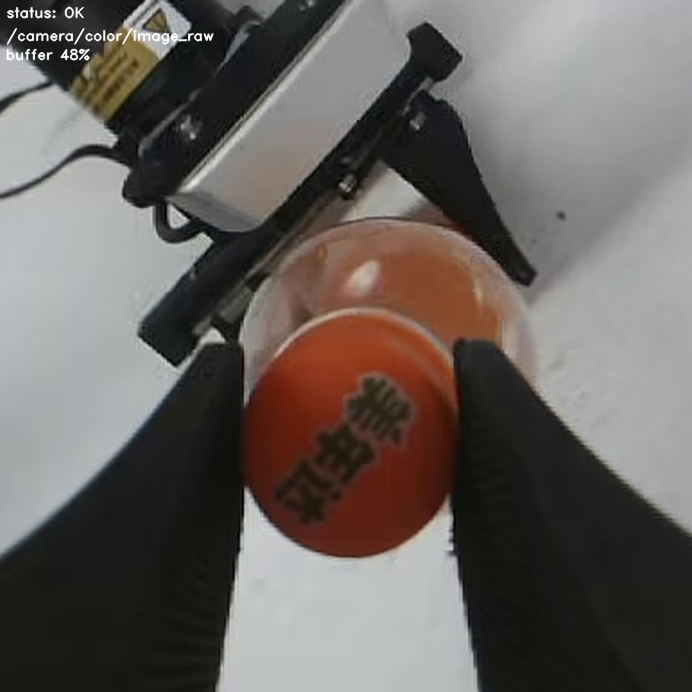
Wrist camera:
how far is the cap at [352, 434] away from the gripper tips The fingertips are 0.8 centimeters from the cap at [352, 434].
